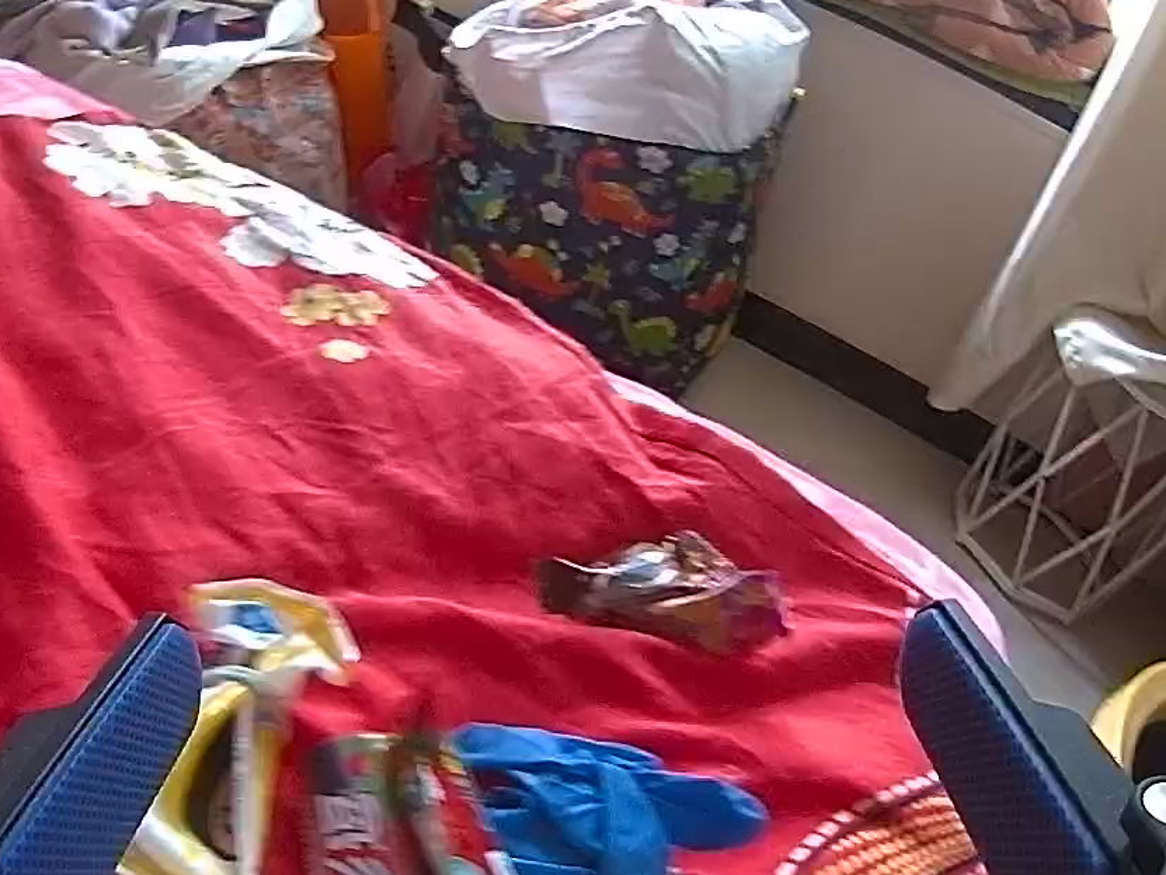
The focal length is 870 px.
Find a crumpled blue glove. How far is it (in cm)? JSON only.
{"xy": [598, 816], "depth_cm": 20.7}
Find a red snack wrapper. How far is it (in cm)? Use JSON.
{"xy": [401, 872], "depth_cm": 17.5}
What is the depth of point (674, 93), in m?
1.058
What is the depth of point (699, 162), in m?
1.104
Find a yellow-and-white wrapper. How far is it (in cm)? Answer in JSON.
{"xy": [247, 760], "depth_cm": 19.3}
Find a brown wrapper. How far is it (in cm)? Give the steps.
Position in the image: (668, 591)
Endpoints: (583, 563), (783, 616)
Size in pixels = √((783 − 583)² + (616 − 563)²) = 207 px
True size ≈ 7.2 cm
Distance from the camera = focal length × true size / size in pixels = 870 × 7.2 / 207 = 30.3 cm
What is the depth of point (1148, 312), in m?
1.110
